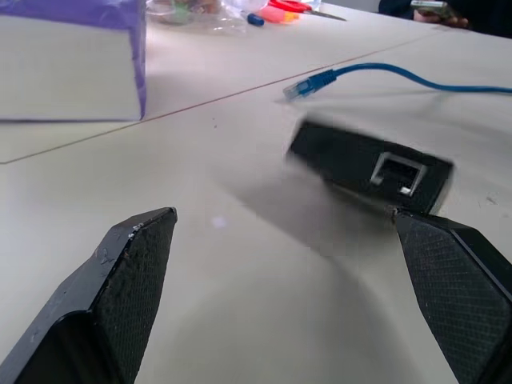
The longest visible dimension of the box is 5.3 cm.
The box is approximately 2.1 cm in width.
